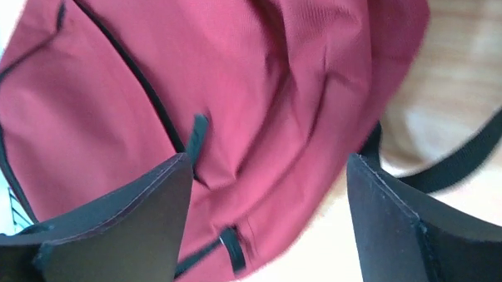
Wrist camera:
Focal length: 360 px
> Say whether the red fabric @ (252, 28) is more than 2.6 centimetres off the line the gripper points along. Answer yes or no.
no
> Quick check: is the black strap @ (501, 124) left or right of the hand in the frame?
right
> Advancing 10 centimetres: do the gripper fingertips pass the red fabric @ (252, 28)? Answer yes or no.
yes
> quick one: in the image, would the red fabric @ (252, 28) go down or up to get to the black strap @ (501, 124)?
down
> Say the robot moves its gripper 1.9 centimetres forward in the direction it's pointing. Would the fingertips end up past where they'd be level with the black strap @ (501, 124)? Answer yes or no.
no
